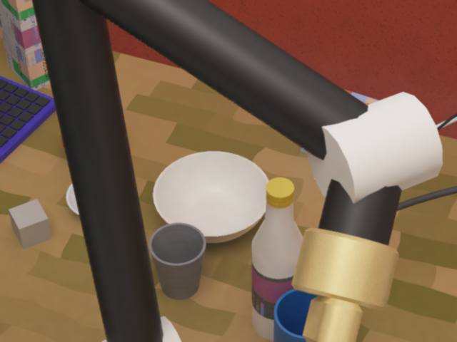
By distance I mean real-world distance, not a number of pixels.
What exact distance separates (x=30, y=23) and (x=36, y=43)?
0.038 meters

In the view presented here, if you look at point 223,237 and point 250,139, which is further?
point 250,139

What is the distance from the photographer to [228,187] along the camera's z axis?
61.76 inches

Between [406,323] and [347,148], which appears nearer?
[347,148]

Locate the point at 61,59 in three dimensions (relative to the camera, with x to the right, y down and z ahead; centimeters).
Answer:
(-13.6, -9.1, 96.6)

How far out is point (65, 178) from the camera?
160.2 cm

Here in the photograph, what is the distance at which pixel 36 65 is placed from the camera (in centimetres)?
170.1

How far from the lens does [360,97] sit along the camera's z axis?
1.594 meters

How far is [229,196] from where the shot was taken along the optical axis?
5.138ft

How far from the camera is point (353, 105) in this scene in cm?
91.2

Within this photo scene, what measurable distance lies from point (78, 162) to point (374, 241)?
279mm

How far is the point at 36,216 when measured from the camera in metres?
1.501

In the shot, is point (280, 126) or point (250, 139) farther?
point (250, 139)

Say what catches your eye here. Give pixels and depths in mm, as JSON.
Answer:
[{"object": "bowl", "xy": [212, 194], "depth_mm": 1570}, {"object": "block", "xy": [30, 224], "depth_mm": 1492}]

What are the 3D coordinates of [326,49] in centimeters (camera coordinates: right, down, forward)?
(14.4, -17.9, 174.3)

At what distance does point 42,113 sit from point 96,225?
63.8cm

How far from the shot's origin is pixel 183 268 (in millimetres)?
1397

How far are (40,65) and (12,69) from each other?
2.85 inches
